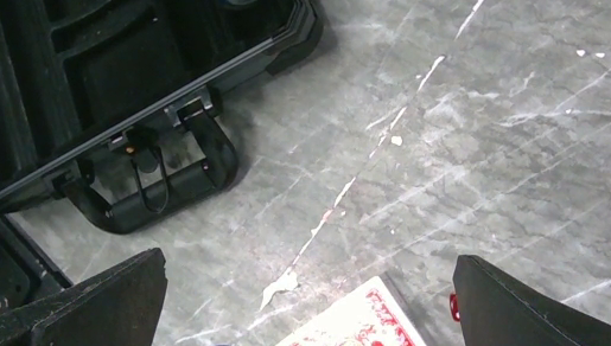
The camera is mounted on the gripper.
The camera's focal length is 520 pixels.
**Question:** Which is farther from the spot the photo was taken from, the spot at (503, 143) or the spot at (0, 171)?
Options: the spot at (503, 143) | the spot at (0, 171)
**Answer:** the spot at (0, 171)

**Question:** Tell me the distance between the camera and the spot at (10, 303).
Options: 84 centimetres | 13 centimetres | 45 centimetres | 24 centimetres
**Answer:** 45 centimetres

**Question:** I want to know how far the spot at (311, 179) is from the camera.
Options: 25 centimetres | 36 centimetres
**Answer:** 36 centimetres

**Question:** So how far away from us is the spot at (244, 184) in this picture?
Options: 256 centimetres | 38 centimetres | 72 centimetres | 136 centimetres
**Answer:** 38 centimetres

